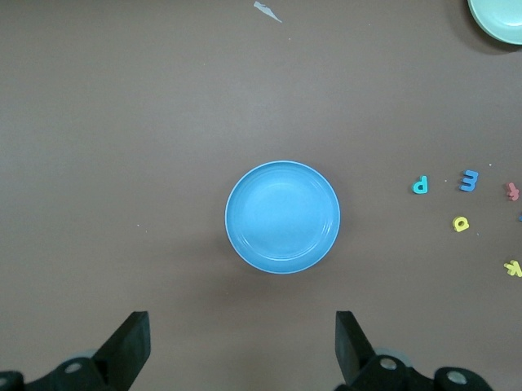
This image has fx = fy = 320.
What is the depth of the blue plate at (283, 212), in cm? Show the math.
True size ≈ 19.7 cm
Edges: (242, 257), (323, 176)
Size in the image = √((323 - 242)² + (257 - 176)²) = 115 px
Distance from the camera = focal length · true size / size in the image = 320 · 19.7 / 115 = 54.8 cm
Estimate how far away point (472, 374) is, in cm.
9.6
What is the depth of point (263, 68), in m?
0.537
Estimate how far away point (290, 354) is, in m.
0.599
